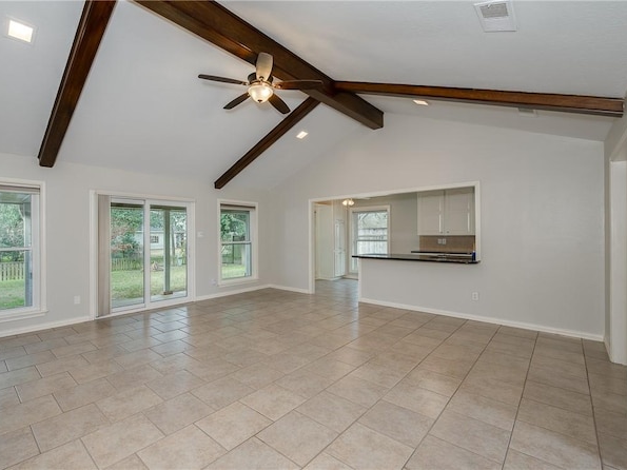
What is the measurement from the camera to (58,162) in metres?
4.66

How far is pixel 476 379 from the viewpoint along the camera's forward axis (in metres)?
2.96

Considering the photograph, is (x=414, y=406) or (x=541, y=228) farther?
(x=541, y=228)

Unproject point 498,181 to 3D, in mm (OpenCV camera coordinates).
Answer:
(2716, -780, 4639)

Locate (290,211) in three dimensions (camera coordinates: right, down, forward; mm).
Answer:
(-557, -565, 7490)

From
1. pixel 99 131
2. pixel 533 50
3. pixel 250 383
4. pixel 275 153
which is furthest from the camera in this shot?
pixel 275 153

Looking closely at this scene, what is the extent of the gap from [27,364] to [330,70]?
4.78 m

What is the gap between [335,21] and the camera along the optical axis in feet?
8.51

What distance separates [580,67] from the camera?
94.3 inches

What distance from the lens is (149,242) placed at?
5.69 metres

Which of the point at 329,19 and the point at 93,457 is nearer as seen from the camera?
the point at 93,457

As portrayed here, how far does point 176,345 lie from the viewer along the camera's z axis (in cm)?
387

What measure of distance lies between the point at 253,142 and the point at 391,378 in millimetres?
4525

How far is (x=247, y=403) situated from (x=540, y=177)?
179 inches

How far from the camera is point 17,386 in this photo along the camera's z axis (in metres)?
2.86

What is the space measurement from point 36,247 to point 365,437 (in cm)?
511

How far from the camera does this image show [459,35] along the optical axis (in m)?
2.34

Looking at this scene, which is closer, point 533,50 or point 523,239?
point 533,50

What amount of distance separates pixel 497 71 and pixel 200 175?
17.1 ft

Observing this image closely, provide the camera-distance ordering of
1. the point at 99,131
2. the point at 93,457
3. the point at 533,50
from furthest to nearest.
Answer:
the point at 99,131 → the point at 533,50 → the point at 93,457

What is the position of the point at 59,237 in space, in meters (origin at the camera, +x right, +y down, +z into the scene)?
(-3.81, 0.04, 4.66)

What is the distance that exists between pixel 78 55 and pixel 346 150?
4487 mm

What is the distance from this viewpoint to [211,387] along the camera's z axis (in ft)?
9.28
